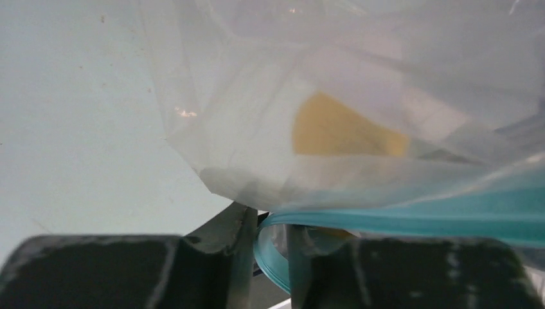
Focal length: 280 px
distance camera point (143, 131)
25.2 cm

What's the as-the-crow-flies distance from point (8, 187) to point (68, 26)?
14.0 cm

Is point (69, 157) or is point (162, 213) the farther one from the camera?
point (162, 213)

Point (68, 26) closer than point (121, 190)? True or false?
true

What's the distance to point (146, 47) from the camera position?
23.5 cm

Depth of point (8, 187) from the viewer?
22.6 cm

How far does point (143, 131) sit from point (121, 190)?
6.1 cm

